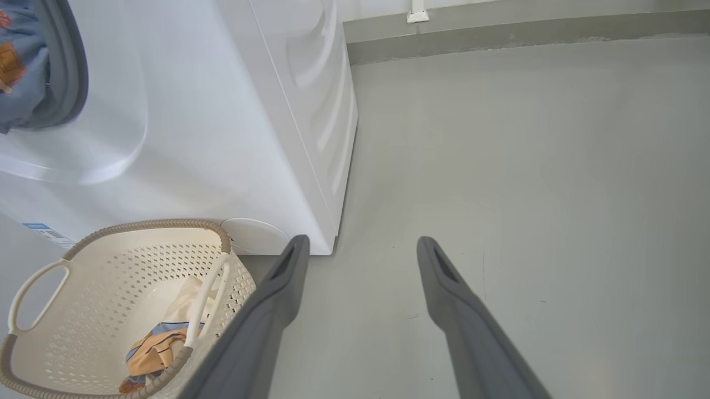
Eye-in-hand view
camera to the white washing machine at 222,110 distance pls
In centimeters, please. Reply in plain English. About 22.9 centimeters.
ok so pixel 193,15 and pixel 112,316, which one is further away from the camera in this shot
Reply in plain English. Pixel 112,316 is the farther one.
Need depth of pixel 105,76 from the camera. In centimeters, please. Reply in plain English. Approximately 23.2 centimeters.
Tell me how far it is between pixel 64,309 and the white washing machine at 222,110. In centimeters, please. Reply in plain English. Close to 39.8 centimeters.
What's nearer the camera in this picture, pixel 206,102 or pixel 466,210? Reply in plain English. Pixel 206,102.
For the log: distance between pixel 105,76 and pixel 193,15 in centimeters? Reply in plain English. approx 13.1 centimeters
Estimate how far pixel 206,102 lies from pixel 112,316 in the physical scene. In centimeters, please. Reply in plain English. Straight line: 42.3 centimeters.
